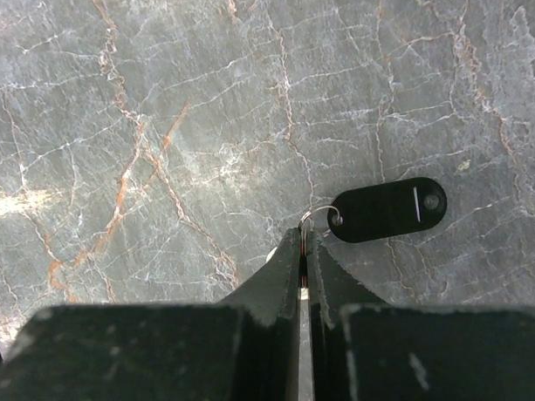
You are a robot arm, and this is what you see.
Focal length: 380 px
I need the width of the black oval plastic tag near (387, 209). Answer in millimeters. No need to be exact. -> about 22 millimeters
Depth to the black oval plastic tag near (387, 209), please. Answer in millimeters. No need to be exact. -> about 154 millimeters
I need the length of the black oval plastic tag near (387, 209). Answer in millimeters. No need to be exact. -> about 49 millimeters
